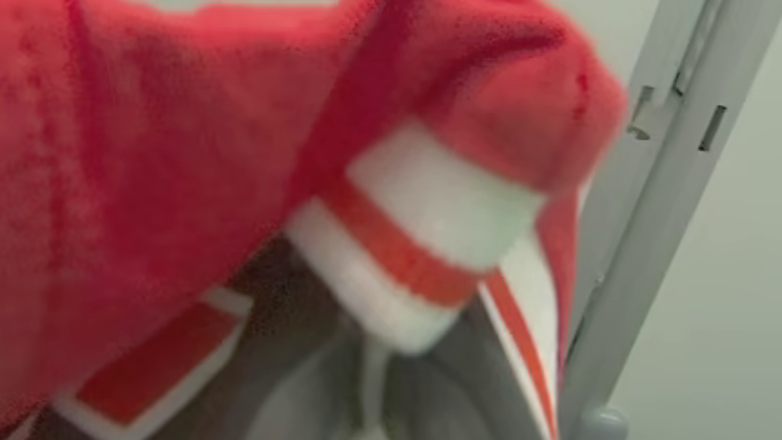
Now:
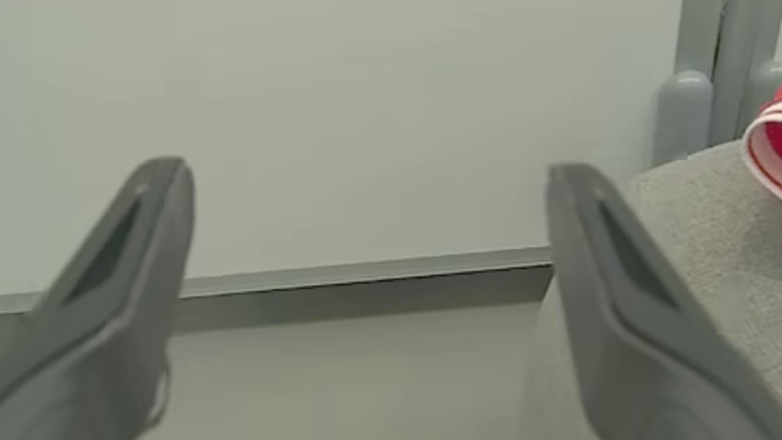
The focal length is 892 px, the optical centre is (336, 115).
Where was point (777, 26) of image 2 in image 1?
[614, 379]
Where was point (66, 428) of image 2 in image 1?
on the gripper
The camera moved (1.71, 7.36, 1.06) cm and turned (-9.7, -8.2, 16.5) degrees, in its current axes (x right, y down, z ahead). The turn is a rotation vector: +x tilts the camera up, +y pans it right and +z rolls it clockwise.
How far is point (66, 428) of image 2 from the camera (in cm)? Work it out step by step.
Match in image 1: it moves with the camera, so can't triangulate
Depth: about 7.5 cm
